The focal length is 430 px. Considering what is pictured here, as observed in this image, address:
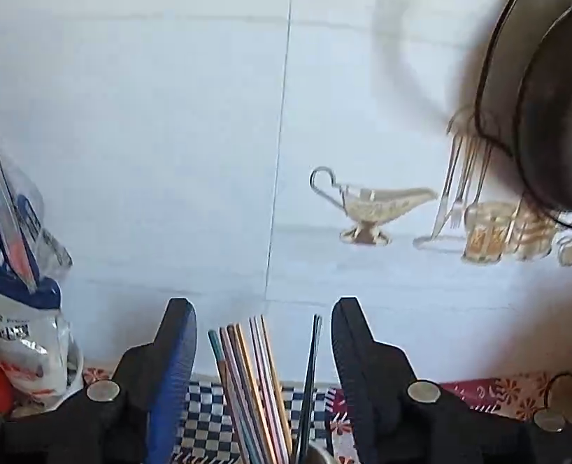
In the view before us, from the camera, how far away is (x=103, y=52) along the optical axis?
35.8cm

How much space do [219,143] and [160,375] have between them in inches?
13.06

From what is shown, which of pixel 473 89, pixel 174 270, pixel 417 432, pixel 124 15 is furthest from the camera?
pixel 174 270

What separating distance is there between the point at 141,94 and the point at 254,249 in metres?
0.20

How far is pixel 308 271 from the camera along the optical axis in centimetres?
46.5

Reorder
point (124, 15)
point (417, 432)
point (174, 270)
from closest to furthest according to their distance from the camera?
point (417, 432), point (124, 15), point (174, 270)

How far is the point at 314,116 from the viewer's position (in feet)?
1.29

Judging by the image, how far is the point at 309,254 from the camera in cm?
45.6

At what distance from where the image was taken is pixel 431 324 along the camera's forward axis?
0.50 m

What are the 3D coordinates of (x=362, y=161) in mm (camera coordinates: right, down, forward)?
(75, -68, 412)

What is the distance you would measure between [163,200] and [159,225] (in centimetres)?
2.9

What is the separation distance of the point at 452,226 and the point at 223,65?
29.0cm

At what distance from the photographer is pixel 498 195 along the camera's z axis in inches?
16.93

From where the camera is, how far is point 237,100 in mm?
384

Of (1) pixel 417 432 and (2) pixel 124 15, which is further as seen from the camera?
(2) pixel 124 15

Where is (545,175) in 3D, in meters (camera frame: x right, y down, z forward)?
(0.259, -0.051, 0.370)

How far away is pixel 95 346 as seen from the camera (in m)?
0.51

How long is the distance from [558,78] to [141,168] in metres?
0.41

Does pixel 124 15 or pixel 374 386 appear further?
pixel 124 15

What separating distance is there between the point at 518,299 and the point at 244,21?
45.9 centimetres

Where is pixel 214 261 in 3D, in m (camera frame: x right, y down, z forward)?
(-0.077, 0.032, 0.458)

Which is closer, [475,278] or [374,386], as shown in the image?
[374,386]

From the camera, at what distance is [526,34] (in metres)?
0.35
